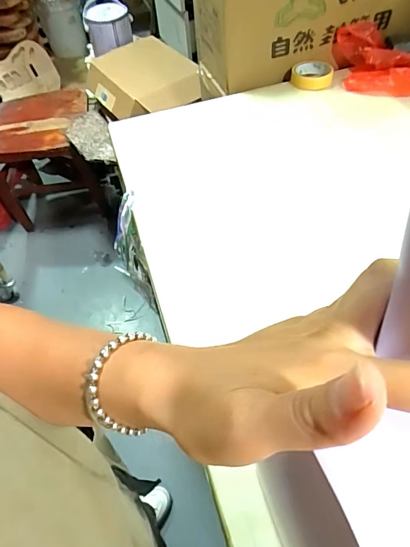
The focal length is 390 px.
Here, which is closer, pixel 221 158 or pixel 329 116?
pixel 329 116

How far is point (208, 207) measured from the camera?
1.15 metres

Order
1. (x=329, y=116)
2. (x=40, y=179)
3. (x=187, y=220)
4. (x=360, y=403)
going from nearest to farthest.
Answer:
(x=360, y=403) → (x=329, y=116) → (x=187, y=220) → (x=40, y=179)

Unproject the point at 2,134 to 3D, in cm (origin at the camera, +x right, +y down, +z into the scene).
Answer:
(-79.9, -54.8, 155.6)

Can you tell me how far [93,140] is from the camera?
52.66 inches

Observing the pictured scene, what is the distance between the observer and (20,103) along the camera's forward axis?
5.187 feet

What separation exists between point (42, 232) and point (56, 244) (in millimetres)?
94

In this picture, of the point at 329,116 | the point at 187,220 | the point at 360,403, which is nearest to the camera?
the point at 360,403

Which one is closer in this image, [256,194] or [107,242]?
[256,194]

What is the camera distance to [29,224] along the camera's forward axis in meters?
1.70

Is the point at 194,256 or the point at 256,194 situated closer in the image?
the point at 256,194

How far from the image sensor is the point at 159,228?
119.6 cm

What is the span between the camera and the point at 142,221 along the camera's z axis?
1.17 meters

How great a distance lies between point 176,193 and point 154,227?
130mm

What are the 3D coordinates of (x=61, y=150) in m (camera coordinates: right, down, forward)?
(-0.519, -0.447, 1.430)

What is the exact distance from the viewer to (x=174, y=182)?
1095 mm

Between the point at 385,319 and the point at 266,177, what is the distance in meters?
0.94

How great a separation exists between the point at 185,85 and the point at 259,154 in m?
0.37

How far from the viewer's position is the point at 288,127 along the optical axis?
93.5 cm

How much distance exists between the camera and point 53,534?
6.80 inches

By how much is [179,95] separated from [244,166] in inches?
13.95

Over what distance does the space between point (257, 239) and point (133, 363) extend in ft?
3.38

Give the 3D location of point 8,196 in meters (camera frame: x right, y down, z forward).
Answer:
(-0.803, -0.313, 1.609)
